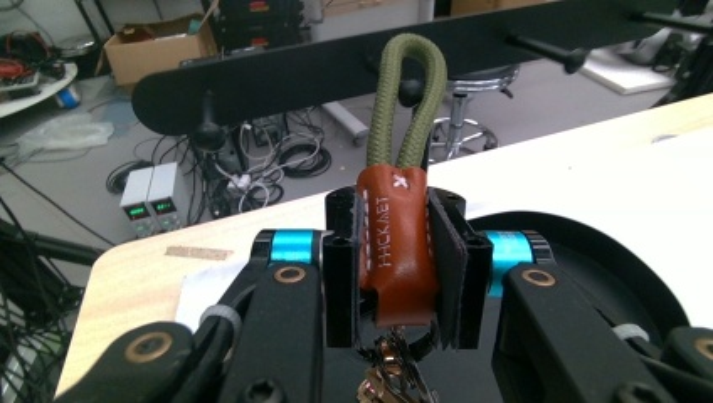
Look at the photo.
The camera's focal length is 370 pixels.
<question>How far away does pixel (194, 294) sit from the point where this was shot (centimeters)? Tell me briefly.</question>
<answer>In camera coordinates, pixel (194, 294) has a depth of 30.2 cm.</answer>
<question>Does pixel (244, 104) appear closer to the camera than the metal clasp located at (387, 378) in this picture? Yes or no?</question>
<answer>no</answer>
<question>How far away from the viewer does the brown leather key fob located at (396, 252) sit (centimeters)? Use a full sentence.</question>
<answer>The camera sees the brown leather key fob located at (396, 252) at a depth of 8.9 cm.</answer>
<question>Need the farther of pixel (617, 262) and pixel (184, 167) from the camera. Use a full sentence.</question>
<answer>Of pixel (617, 262) and pixel (184, 167), the one sitting further away is pixel (184, 167).</answer>
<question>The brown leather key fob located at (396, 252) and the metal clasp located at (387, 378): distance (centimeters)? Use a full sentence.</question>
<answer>The real-world distance between the brown leather key fob located at (396, 252) and the metal clasp located at (387, 378) is approximately 3.0 cm.</answer>
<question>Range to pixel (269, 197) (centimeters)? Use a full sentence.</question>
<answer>As far as I can tell, pixel (269, 197) is 148.3 cm from the camera.</answer>
